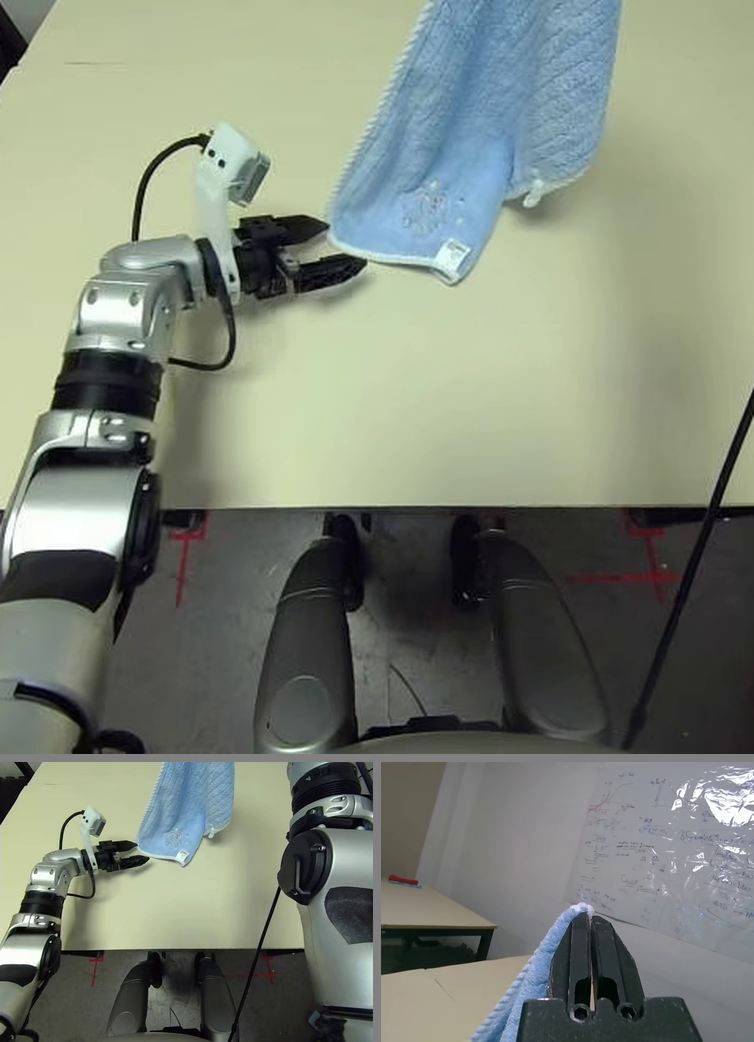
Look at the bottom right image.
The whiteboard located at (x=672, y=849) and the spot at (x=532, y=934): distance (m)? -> About 1.07 m, straight-line.
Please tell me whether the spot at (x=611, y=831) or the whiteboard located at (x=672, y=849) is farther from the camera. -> The spot at (x=611, y=831) is farther.
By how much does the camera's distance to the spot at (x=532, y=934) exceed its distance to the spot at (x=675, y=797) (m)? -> By about 0.41 m.
